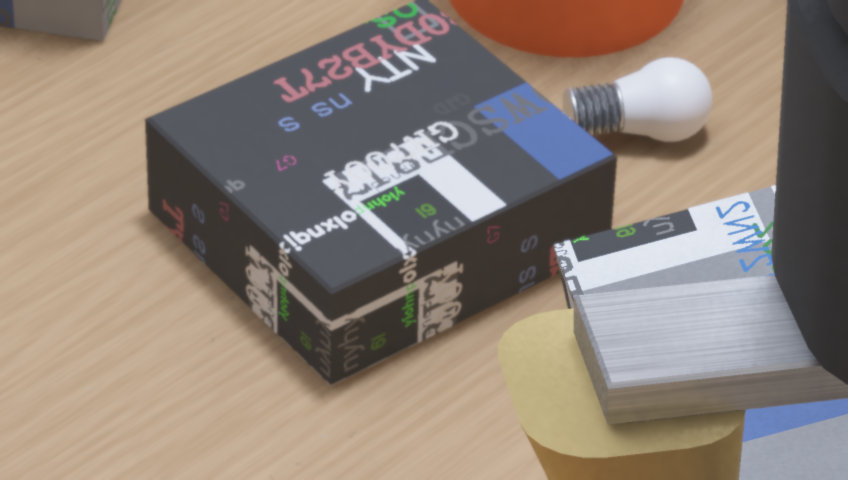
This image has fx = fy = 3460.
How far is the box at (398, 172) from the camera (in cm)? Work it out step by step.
Actual span ≈ 8.5 cm
Endpoints: (208, 267), (547, 99)
Apparent span = sqrt((547 - 208)^2 + (267 - 99)^2) = 378 px
Depth = focal length * actual span / apparent span = 3460 * 8.5 / 378 = 77.8 cm
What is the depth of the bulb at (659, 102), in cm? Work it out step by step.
Actual span ≈ 3.1 cm
Endpoints: (582, 127), (709, 87)
Apparent span = sqrt((709 - 582)^2 + (127 - 87)^2) = 133 px
Depth = focal length * actual span / apparent span = 3460 * 3.1 / 133 = 80.6 cm
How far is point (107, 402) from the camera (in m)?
0.746
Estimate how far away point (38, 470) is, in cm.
73.0
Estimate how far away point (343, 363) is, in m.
0.748
